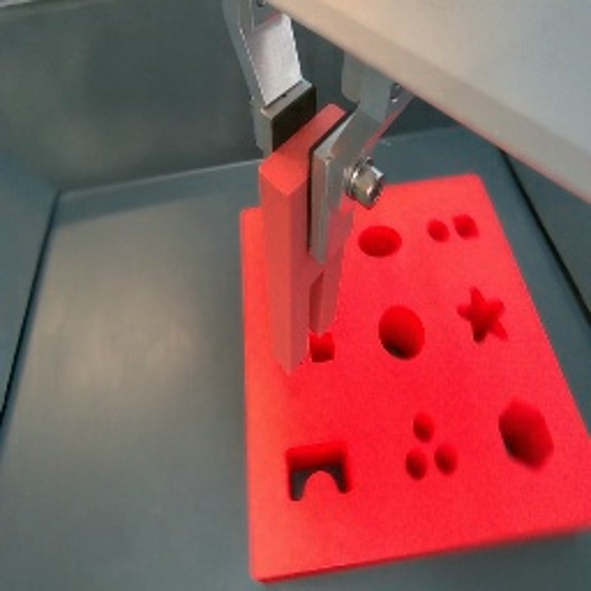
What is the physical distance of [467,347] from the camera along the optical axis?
269 millimetres

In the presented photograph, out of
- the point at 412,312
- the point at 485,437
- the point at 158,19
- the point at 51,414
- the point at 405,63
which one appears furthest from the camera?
the point at 158,19

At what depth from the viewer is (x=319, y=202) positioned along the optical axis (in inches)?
4.93

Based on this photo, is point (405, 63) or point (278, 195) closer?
point (405, 63)

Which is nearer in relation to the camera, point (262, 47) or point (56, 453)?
point (262, 47)

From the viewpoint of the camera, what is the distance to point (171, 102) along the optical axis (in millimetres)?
394

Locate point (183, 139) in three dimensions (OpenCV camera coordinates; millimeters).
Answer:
(-122, -135, 416)

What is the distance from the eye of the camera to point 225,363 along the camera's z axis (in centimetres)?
33.0

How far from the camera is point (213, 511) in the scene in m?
0.278

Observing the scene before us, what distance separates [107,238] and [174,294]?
10.5 centimetres

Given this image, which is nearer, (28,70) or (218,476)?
(218,476)

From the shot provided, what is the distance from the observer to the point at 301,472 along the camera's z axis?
0.911ft

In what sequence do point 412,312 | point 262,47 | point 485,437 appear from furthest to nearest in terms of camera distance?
1. point 412,312
2. point 485,437
3. point 262,47

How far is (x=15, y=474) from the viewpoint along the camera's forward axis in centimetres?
29.7

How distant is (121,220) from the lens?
0.410 meters

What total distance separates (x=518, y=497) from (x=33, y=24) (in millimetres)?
499

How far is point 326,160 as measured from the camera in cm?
11.6

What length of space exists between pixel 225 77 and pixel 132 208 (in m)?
0.154

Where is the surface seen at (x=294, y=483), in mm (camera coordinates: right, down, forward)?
(4, 109, 276)

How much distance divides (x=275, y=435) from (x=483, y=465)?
13.8 cm

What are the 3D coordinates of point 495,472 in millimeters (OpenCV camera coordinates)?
(134, 87, 233)

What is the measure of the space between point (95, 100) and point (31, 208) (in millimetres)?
119

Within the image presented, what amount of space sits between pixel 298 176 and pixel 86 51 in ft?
1.143
